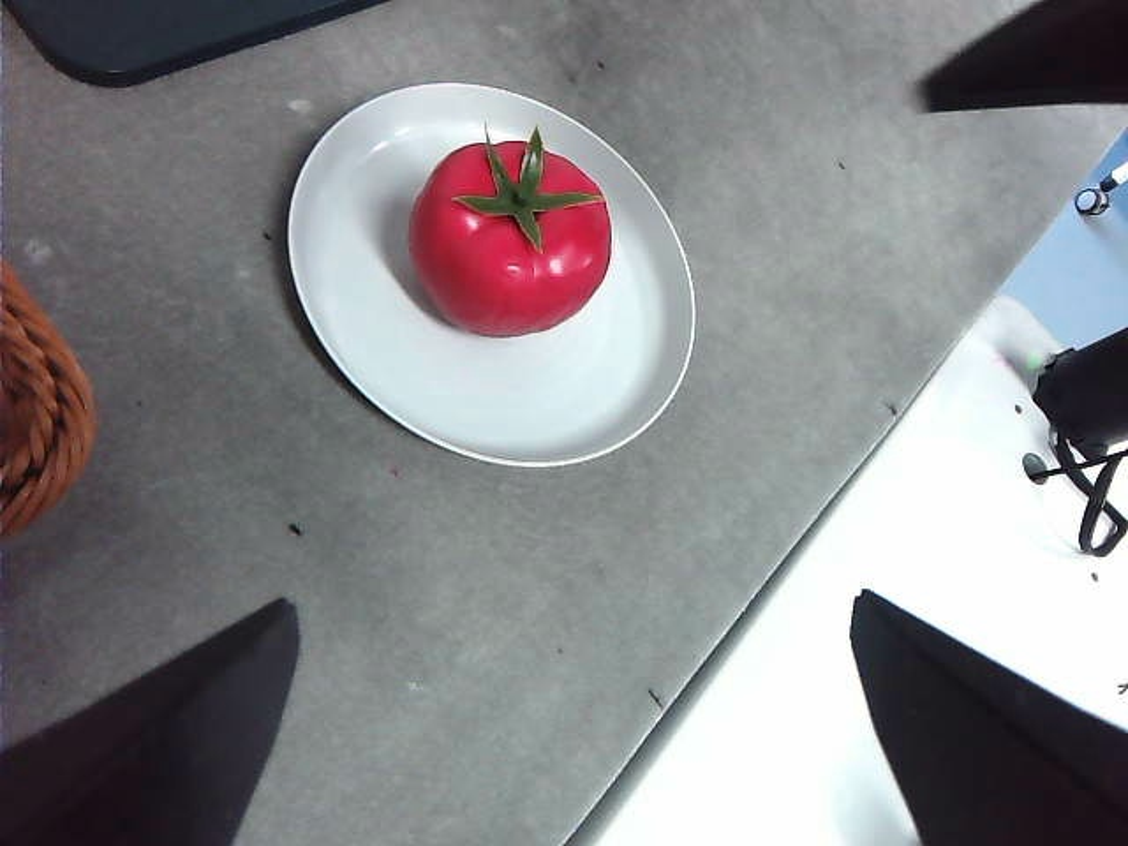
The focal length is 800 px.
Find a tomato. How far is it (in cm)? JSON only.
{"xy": [510, 238], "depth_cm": 30.3}
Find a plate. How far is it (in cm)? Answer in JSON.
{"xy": [369, 333], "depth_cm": 32.6}
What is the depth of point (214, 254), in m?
0.316
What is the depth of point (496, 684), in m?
0.307
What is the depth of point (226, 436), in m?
0.295
